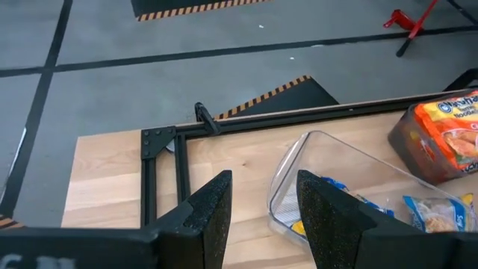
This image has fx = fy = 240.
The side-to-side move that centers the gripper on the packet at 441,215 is 29.2 cm right.
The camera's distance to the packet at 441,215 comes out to 36.3 cm.
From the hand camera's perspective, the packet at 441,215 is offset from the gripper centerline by 18.0 cm down.
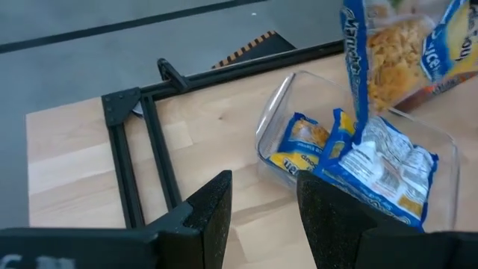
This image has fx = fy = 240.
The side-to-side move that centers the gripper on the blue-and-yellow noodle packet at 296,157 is 6.6 cm right.
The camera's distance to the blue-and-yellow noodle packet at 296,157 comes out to 33.9 cm.
